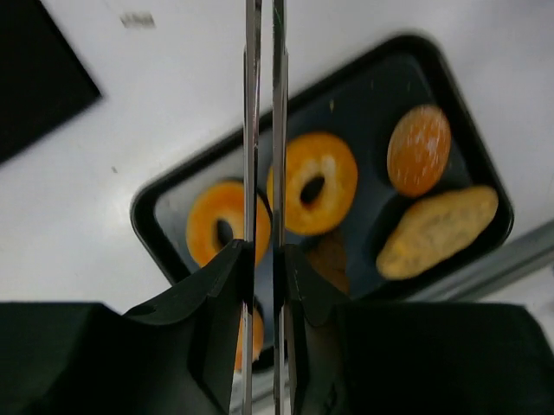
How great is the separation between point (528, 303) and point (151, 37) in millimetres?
491

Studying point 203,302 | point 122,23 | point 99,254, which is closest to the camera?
point 203,302

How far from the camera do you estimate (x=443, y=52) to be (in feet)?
1.09

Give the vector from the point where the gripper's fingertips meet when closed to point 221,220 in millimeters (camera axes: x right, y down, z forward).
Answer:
(-49, -7, 186)

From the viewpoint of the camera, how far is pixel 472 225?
1.069 feet

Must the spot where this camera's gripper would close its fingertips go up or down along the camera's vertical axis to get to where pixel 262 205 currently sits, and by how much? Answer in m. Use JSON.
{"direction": "up", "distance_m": 0.022}

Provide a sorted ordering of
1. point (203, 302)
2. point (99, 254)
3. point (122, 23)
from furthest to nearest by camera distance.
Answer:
1. point (99, 254)
2. point (122, 23)
3. point (203, 302)

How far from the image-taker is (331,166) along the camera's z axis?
1.040ft

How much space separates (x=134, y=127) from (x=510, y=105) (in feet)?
1.25

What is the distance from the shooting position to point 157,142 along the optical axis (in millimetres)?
342

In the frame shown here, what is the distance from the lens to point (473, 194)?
324 mm

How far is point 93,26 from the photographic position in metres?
0.32

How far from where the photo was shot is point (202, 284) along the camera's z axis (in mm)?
94

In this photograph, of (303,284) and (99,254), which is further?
(99,254)

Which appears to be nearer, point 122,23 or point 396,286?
point 122,23

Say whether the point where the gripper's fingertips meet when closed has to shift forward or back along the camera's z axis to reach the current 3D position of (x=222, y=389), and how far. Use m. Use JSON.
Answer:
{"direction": "back", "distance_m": 0.044}

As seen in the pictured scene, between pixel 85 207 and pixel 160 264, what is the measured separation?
0.10 m

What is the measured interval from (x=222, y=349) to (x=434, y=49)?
1.074 ft

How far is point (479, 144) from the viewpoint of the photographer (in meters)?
0.33

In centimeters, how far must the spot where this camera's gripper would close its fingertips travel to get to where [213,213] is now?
18.1

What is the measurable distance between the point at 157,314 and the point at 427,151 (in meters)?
0.29

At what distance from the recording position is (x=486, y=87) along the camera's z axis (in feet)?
1.11

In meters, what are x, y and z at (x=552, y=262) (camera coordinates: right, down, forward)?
(0.307, 0.058, 0.375)

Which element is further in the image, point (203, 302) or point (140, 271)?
point (140, 271)

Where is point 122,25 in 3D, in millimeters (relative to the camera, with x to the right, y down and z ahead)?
(-147, -177, 320)

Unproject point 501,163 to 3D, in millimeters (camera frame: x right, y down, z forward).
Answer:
(237, -50, 356)

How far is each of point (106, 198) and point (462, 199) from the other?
1.169 feet
